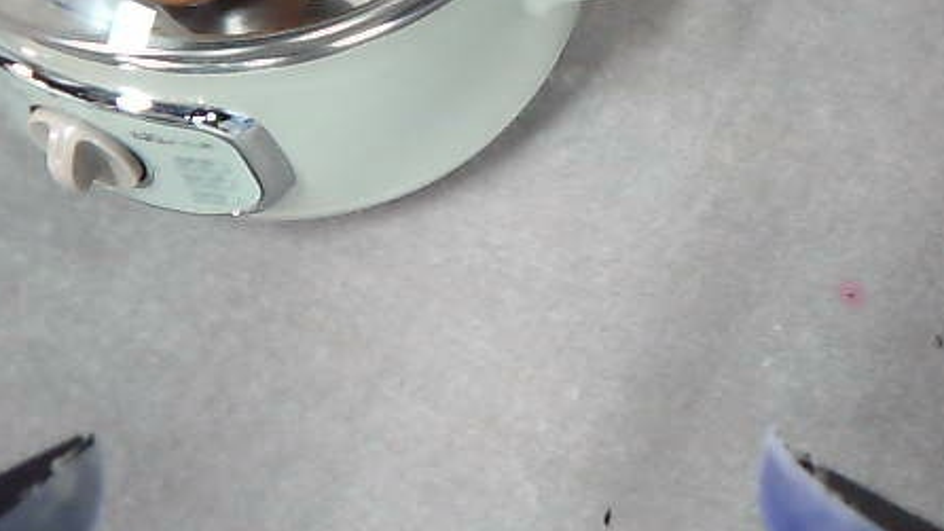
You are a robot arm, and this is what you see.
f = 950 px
**Question:** Which way should the gripper drift, left or right, to bump into the knob?
**Answer:** Left

**Question:** Looking through the wrist camera, on which side of the gripper would you find the knob: left or right?
**Answer:** Left

